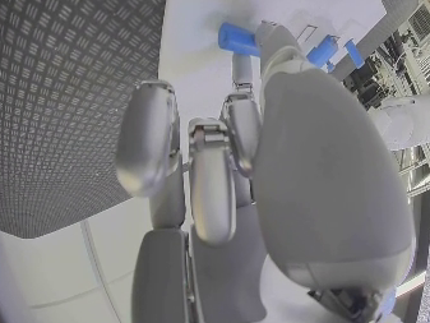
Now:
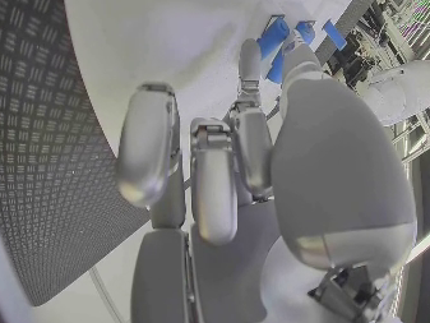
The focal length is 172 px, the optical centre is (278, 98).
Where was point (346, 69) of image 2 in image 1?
[361, 92]
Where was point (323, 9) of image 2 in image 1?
[348, 29]
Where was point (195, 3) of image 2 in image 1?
[256, 1]
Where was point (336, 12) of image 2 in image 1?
[358, 33]
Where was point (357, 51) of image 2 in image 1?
[374, 77]
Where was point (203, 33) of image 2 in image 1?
[254, 25]
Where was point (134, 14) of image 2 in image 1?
out of view
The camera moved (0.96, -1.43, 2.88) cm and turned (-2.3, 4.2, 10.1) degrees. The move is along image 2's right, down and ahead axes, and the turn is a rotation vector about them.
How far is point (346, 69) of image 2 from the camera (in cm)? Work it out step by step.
Match in image 1: (361, 92)
Lens distortion: too large to triangulate
Depth by eye ≈ 183.1 cm
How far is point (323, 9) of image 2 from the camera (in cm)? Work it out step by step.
Match in image 1: (348, 29)
Lens distortion: too large to triangulate
Depth by eye ≈ 22.3 cm
